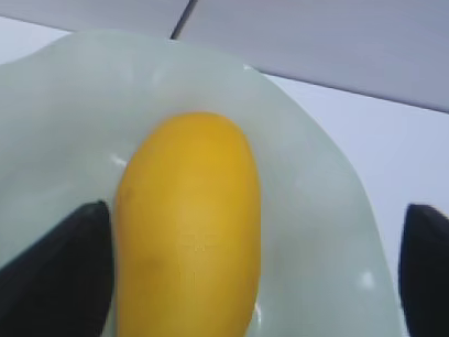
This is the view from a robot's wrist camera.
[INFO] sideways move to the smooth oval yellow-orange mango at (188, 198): left 1.0 inches
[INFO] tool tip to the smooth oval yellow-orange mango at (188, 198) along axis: 3.5 inches
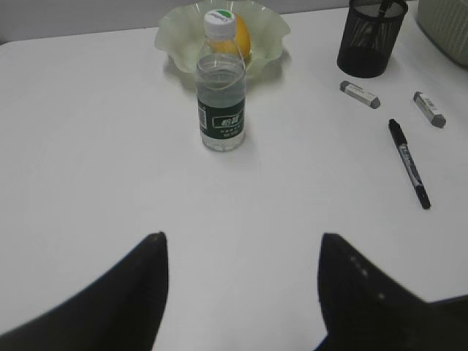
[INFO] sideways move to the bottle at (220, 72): left 0.7 inches
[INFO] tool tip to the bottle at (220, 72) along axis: 11.5 inches
